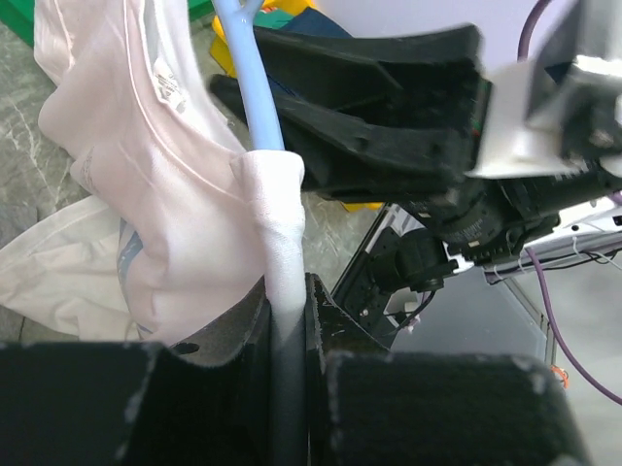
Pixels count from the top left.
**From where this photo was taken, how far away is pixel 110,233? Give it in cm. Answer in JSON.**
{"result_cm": 41.6}

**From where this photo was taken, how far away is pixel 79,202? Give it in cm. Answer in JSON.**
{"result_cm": 40.6}

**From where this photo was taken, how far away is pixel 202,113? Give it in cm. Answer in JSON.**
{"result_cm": 17.7}

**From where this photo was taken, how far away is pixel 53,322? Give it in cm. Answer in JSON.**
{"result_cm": 35.9}

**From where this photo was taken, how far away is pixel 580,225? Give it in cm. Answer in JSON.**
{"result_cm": 44.1}

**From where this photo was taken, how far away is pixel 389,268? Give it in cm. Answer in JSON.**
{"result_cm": 58.5}

